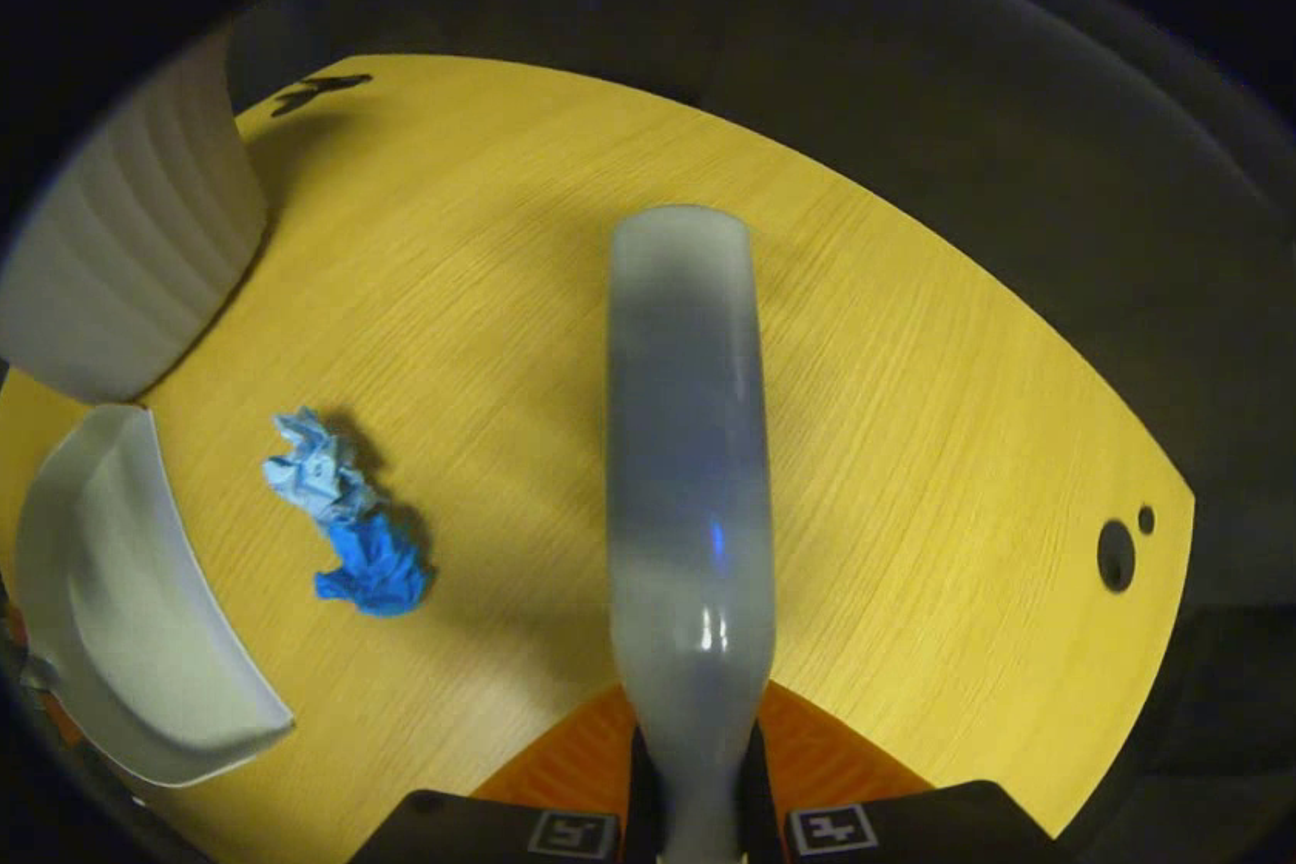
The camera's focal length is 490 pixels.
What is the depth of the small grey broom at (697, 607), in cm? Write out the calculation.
Physical span ≈ 3.4 cm
Opposite edges: (612, 611), (775, 605)
Span in pixels = √((775 − 612)² + (611 − 605)²) = 163 px
Distance from the camera = focal length × physical span / span in pixels = 490 × 3.4 / 163 = 10.2 cm
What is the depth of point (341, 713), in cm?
14.9
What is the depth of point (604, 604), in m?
0.184
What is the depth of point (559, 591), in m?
0.182
